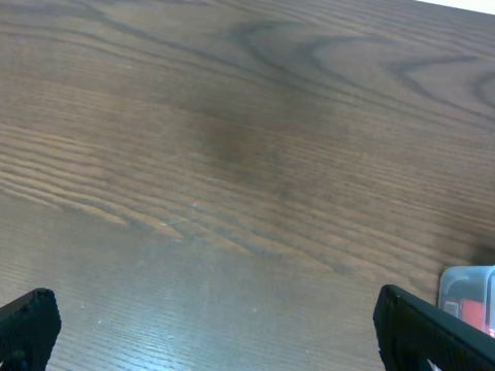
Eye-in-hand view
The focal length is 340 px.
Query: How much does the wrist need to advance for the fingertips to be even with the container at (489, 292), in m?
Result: About 0.153m.
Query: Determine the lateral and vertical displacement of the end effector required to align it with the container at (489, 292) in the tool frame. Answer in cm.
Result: It's 25.0cm right and 14.3cm down in the gripper's frame.
